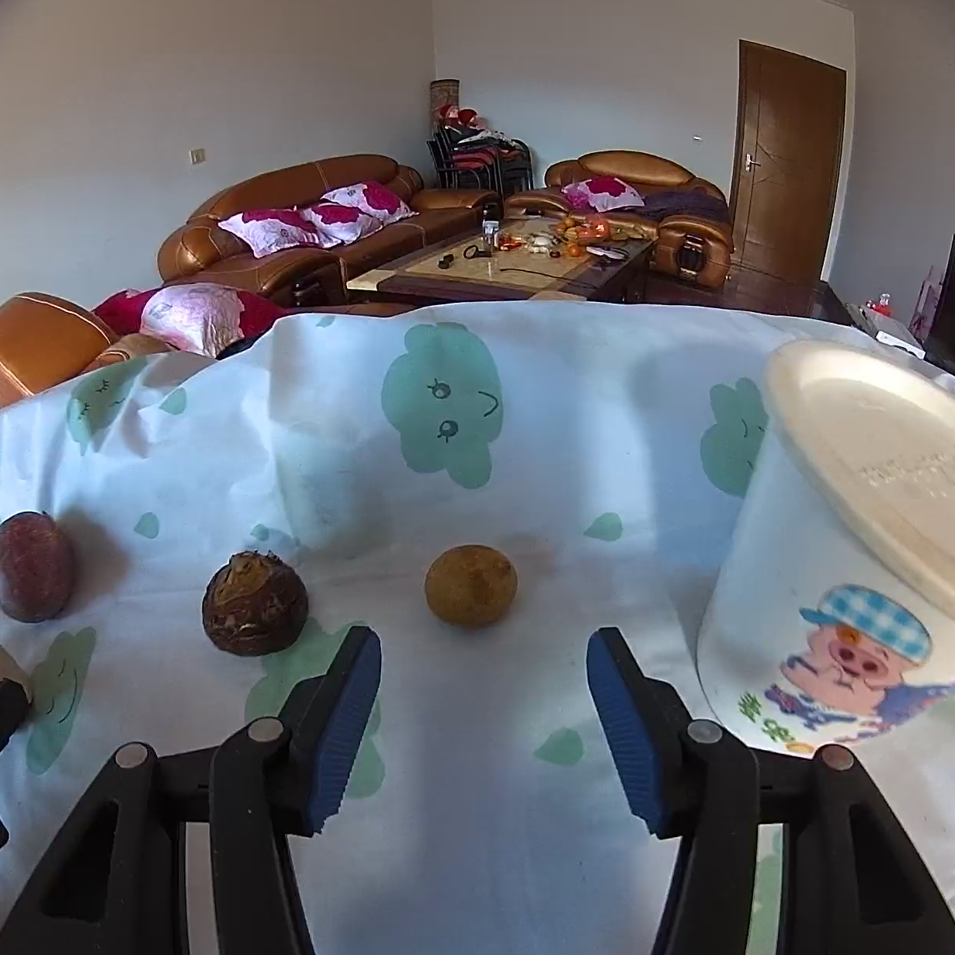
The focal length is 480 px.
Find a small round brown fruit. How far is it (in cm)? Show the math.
Position in the image: (473, 581)
Edge pixels: (424, 586), (516, 586)
Apparent size = 516 - 424 = 92 px
True size ~ 2.9 cm
Depth = focal length * true size / apparent size = 480 * 2.9 / 92 = 15.1 cm
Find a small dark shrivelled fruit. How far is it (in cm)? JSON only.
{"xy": [257, 598], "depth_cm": 14.1}
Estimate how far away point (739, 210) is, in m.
2.867
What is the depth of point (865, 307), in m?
1.338
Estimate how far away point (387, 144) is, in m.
2.834
